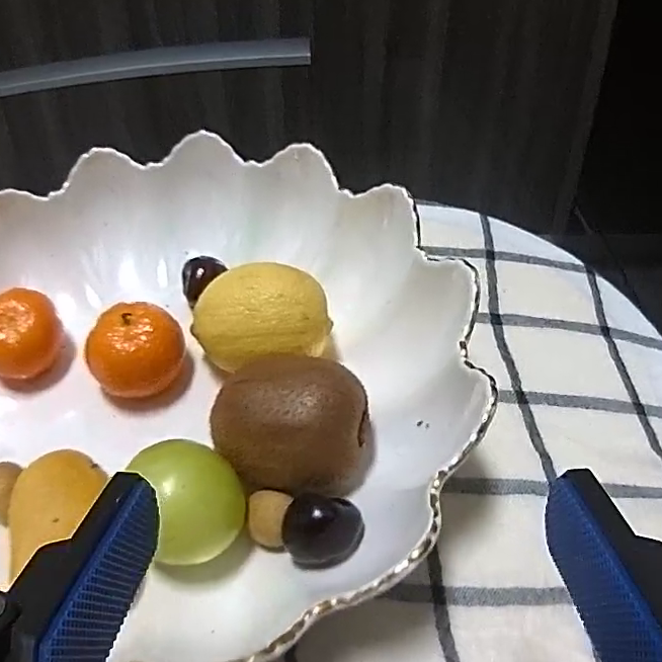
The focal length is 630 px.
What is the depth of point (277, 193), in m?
0.336
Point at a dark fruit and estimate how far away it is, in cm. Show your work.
Pixel: (321, 529)
Endpoints: (281, 530), (363, 530)
Apparent size = 363 - 281 = 82 px
Actual size: about 3.0 cm
Depth = focal length * actual size / apparent size = 630 * 3.0 / 82 = 23.0 cm
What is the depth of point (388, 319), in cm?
29.4
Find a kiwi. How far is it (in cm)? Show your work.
Pixel: (287, 419)
Endpoints: (211, 414), (365, 431)
Apparent size = sqrt((365 - 211)^2 + (431 - 414)^2) = 155 px
Actual size: about 6.0 cm
Depth = focal length * actual size / apparent size = 630 * 6.0 / 155 = 24.4 cm
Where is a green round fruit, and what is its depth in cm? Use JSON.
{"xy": [197, 488], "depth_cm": 21.1}
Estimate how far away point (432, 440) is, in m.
0.240
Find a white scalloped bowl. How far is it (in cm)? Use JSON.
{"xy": [113, 237], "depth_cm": 33.7}
